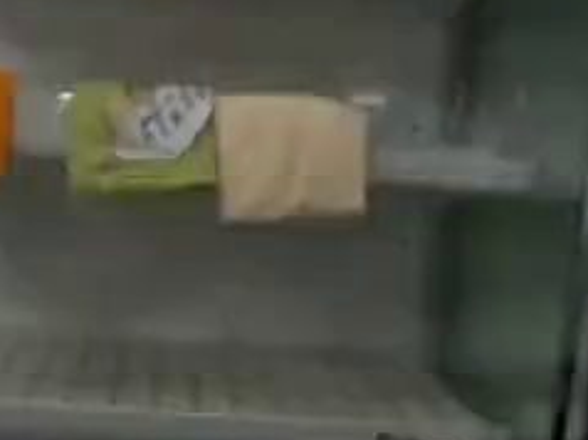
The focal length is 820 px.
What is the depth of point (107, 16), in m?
1.417
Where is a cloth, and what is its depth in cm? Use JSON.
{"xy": [290, 137], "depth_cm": 105.1}
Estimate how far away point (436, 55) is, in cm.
143.5
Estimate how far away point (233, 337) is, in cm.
147.0
